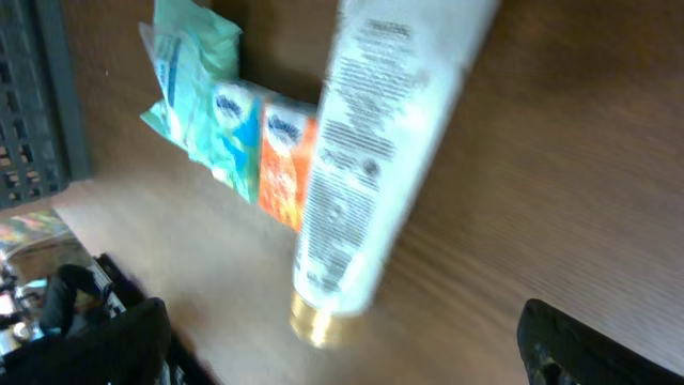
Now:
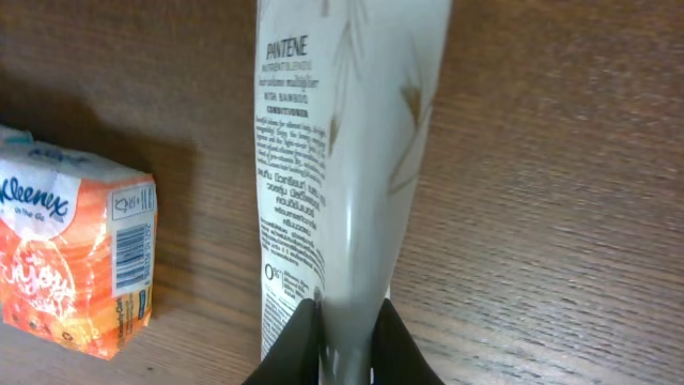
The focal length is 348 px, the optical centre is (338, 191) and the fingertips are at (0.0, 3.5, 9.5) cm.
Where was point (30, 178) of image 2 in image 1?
[282, 114]
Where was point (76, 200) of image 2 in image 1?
[303, 129]
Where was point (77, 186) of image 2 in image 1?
[305, 121]
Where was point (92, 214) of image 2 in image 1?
[308, 139]
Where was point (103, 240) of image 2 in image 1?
[312, 154]
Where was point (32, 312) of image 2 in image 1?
[273, 200]
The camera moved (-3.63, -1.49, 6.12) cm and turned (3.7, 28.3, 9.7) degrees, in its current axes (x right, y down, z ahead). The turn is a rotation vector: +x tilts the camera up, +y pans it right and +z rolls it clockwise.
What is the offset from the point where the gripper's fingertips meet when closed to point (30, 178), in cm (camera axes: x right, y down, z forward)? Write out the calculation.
In image 1: (282, 114)
Lens distortion: small, but the point shifts too little to triangulate reliably
Estimated depth: about 11.9 cm
Right of the camera: about -10.7 cm
Down from the camera: about -0.5 cm
From the fingertips = (right, down, depth) - fingertips = (-10.7, -0.5, 11.9) - (0.0, 3.5, 9.5) = (-10.7, -4.0, 2.4) cm
Between the fingers? no
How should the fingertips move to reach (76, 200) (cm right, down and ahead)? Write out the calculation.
In image 1: (303, 129)
Lens distortion: small
Corrected for the turn = (303, 129) rotated by (-3.7, -28.3, -9.7) degrees = (94, 167)
Disparity in y = 167 - 200 = -33 px
Pixels from centre = 167 - 191 = -24 px
Depth = (focal length * move down - pixels from centre * move ahead) / disparity = (348 * (-1.49) - (-24) * 6.12) / (-33) = (-518.52 - (-146.88)) / (-33) = -371.64 / (-33) = 11.3 cm
Right of the camera = (x - centre x) * depth / focal length = (76 - 338) * 11.3 / 348 = -8.5 cm
Down from the camera = (y - centre y) * depth / focal length = (200 - 191) * 11.3 / 348 = 0.3 cm
From the fingertips = (right, down, depth) - fingertips = (-8.5, 0.3, 11.3) - (0.0, 3.5, 9.5) = (-8.5, -3.2, 1.8) cm
Between the fingers? no
